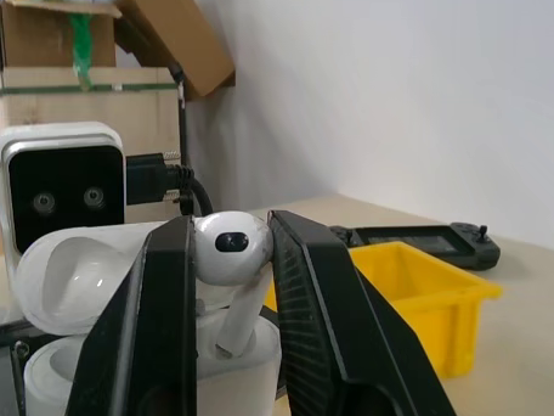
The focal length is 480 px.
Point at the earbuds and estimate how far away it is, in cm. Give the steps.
Pixel: (235, 246)
Endpoints: (233, 212), (233, 357)
Span in the image = 357 - 212 = 145 px
Real span ~ 3.0 cm
Depth = focal length * real span / span in the image = 480 * 3.0 / 145 = 9.9 cm
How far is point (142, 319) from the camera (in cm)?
6.5
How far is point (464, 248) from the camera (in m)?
0.629
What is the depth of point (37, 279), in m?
0.111
